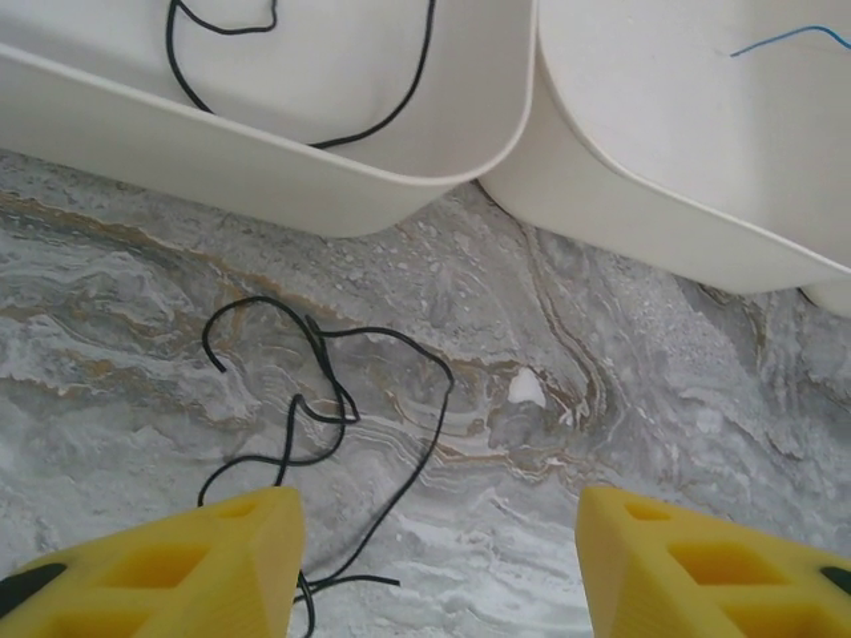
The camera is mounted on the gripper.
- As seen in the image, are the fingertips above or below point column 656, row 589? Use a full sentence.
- In the image, the fingertips are above point column 656, row 589.
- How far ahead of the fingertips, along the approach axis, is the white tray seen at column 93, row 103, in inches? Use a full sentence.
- The forward offset of the white tray seen at column 93, row 103 from the gripper's fingertips along the gripper's pointing direction is 2.4 in.
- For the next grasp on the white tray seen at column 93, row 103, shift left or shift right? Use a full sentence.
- From the hand's current position, the white tray seen at column 93, row 103 is to the left.
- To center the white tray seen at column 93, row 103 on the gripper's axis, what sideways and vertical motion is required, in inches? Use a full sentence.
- The alignment correction needed for the white tray seen at column 93, row 103 in the gripper's frame is 3.2 in to the left and 2.6 in up.
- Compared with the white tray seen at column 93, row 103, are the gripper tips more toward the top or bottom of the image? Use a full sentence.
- The gripper tips are nearer the bottom of the image than the white tray seen at column 93, row 103.
